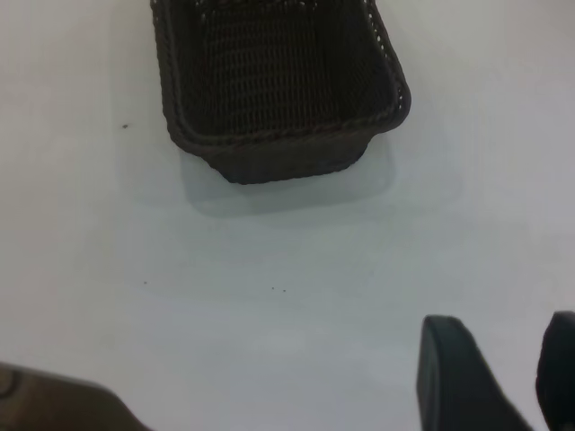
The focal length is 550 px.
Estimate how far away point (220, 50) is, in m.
0.591
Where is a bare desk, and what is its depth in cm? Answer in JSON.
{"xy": [270, 314], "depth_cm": 45.5}
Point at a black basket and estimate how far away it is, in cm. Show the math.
Pixel: (279, 148)
Opposite edges: (162, 92), (410, 92)
Size in pixels = 410 − 162 = 248 px
True size ≈ 19.7 cm
Depth = focal length × true size ÷ size in pixels = 550 × 19.7 ÷ 248 = 43.7 cm
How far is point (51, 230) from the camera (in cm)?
49.0
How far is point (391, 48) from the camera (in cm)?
46.2
